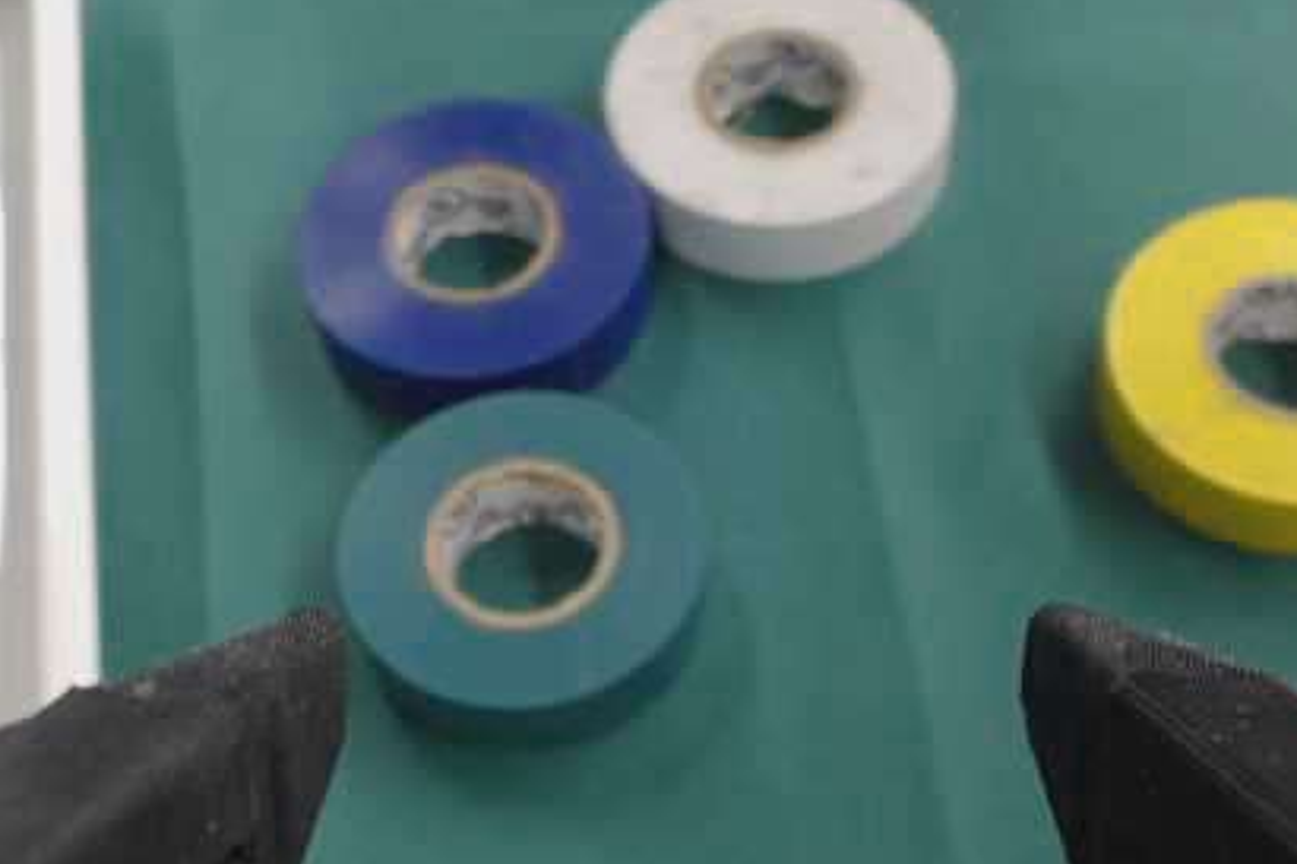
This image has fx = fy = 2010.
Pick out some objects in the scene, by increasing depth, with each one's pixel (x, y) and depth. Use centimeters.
1. blue tape roll: [479, 469], 39.3 cm
2. blue tape roll: [428, 175], 43.1 cm

